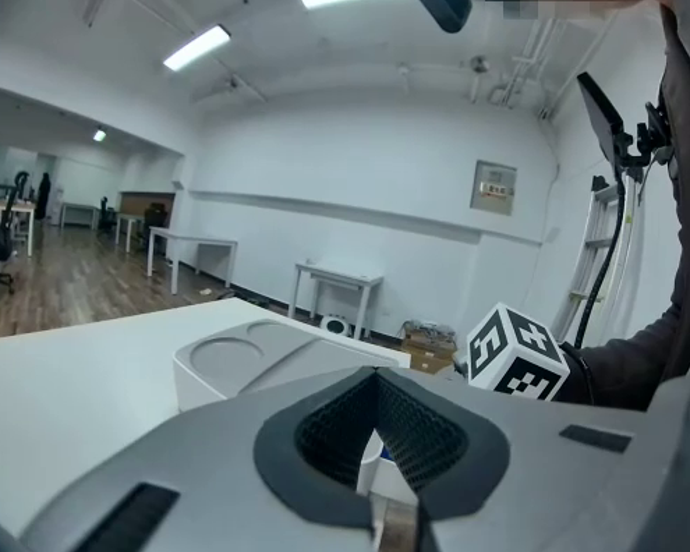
Question: How far off is the point at (x=402, y=296) from the point at (x=474, y=314)? Answer in centimetres.
Answer: 80 cm.

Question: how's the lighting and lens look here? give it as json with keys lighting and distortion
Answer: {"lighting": "cool indoor light from ceiling fixtures", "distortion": "strong wide-angle curve"}

Question: Can you measure the point at (x=473, y=179) to the grey tray located at (x=237, y=358)? Answer in centimetres.
Answer: 242 cm.

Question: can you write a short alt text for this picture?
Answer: a wide-angle view over a grey gripper in a white-walled room with desks, a ladder and a cube covered in black-and-white markers.

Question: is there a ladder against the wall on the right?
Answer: yes, there is

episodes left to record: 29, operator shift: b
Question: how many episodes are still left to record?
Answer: there are 29 episodes left to record.

